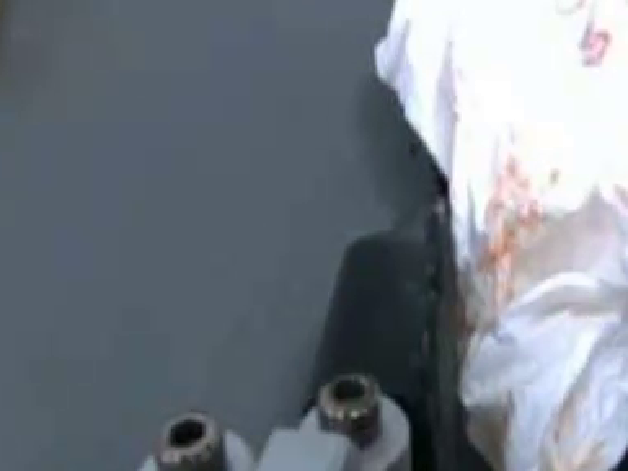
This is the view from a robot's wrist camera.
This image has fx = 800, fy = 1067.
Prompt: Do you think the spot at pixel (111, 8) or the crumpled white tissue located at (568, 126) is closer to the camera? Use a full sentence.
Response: Looking at the spot at pixel (111, 8) and the crumpled white tissue located at (568, 126), what sits nearer the lens is the crumpled white tissue located at (568, 126).

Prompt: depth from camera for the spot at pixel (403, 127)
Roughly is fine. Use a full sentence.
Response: The spot at pixel (403, 127) lies at roughly 15 centimeters from the camera.

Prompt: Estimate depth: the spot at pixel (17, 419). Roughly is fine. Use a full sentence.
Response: Looking through the camera, the spot at pixel (17, 419) is about 13 centimeters away.

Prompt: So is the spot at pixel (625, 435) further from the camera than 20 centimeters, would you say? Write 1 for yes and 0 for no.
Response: 0

